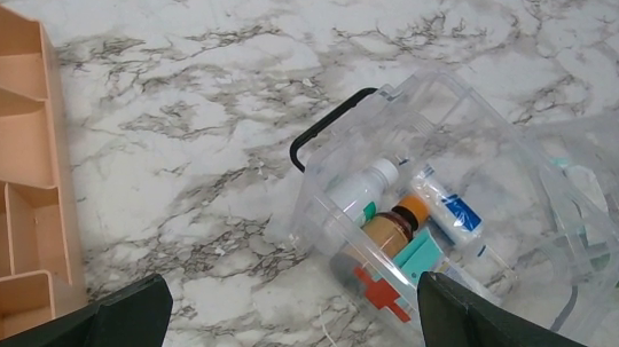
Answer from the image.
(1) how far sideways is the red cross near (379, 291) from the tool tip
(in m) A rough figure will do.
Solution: Just about 0.06 m right.
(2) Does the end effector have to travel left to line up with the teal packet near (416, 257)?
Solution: Nope
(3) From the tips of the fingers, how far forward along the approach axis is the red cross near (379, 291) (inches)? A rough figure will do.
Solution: Close to 4 in.
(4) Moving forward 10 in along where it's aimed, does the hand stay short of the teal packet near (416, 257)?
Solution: Nope
